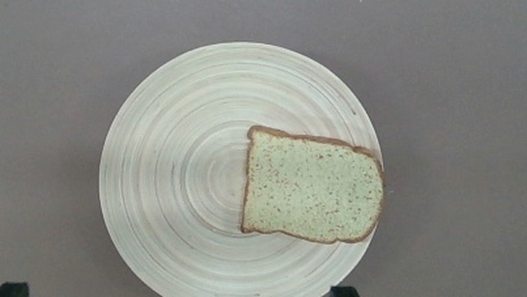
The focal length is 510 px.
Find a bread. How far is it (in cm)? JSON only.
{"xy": [315, 189], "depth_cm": 51.9}
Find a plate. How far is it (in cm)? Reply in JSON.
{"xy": [173, 177], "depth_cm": 55.3}
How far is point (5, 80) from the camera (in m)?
0.557
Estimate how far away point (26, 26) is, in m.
0.549
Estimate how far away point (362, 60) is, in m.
0.546
